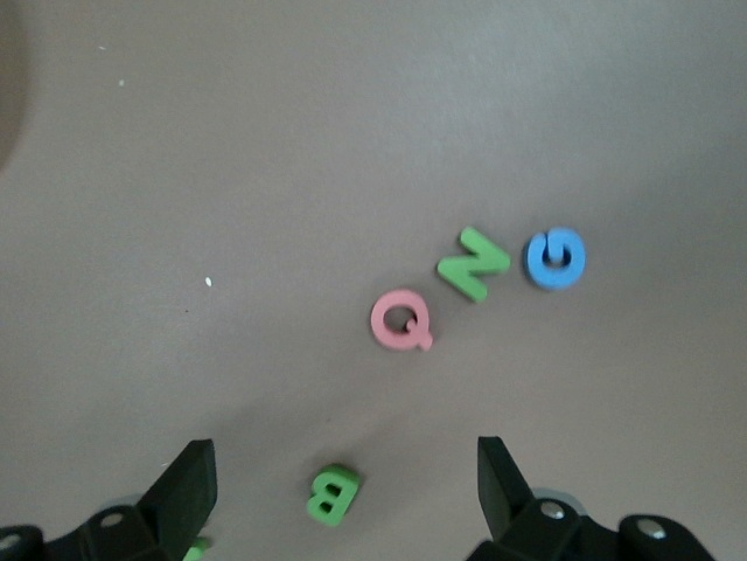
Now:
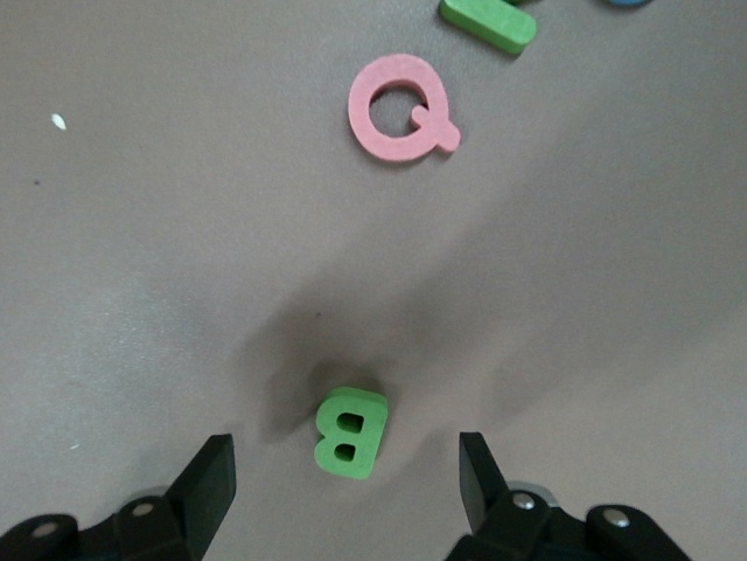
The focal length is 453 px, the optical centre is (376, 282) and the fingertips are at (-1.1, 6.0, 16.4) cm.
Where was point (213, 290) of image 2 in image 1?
[265, 399]
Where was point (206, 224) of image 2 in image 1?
[272, 362]
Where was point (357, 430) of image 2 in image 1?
[336, 495]
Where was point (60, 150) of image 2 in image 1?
[203, 298]
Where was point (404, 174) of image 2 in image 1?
[397, 356]
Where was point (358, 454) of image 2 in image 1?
[334, 510]
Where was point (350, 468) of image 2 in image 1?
[327, 518]
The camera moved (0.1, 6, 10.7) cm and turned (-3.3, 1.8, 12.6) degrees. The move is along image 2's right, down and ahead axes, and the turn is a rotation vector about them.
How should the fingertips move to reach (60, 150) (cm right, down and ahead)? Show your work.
Match in image 1: (203, 298)
Lens distortion: small
Without the rotation = (203, 298) rotated by (3.3, -1.8, -12.6) degrees = (192, 311)
Disparity in y = 311 - 150 = 161 px
Pixels from centre = 311 - 282 = 29 px
Depth = (focal length * move down - pixels from centre * move ahead) / disparity = (453 * 6 - 29 * 10.7) / 161 = (2718 - 310.3) / 161 = 2407.7 / 161 = 15.0 cm
Right of the camera = (x - centre x) * depth / focal length = (60 - 376) * 15.0 / 453 = -10.5 cm
Down from the camera = (y - centre y) * depth / focal length = (150 - 282) * 15.0 / 453 = -4.4 cm
Offset = (right, down, depth) - fingertips = (-10.5, -4.4, 15.0) - (-1.1, 6.0, 16.4) = (-9.4, -10.4, -1.4) cm
Would the fingertips close on that exact spot? no
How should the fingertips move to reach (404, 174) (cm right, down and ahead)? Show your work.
Match in image 1: (397, 356)
Lens distortion: small
Without the rotation = (397, 356) rotated by (3.3, -1.8, -12.6) degrees = (395, 325)
Disparity in y = 325 - 174 = 151 px
Pixels from centre = 325 - 282 = 43 px
Depth = (focal length * move down - pixels from centre * move ahead) / disparity = (453 * 6 - 43 * 10.7) / 151 = (2718 - 460.1) / 151 = 2257.9 / 151 = 15.0 cm
Right of the camera = (x - centre x) * depth / focal length = (404 - 376) * 15.0 / 453 = 0.9 cm
Down from the camera = (y - centre y) * depth / focal length = (174 - 282) * 15.0 / 453 = -3.6 cm
Offset = (right, down, depth) - fingertips = (0.9, -3.6, 15.0) - (-1.1, 6.0, 16.4) = (2.0, -9.6, -1.4) cm
Would the fingertips close on that exact spot? no
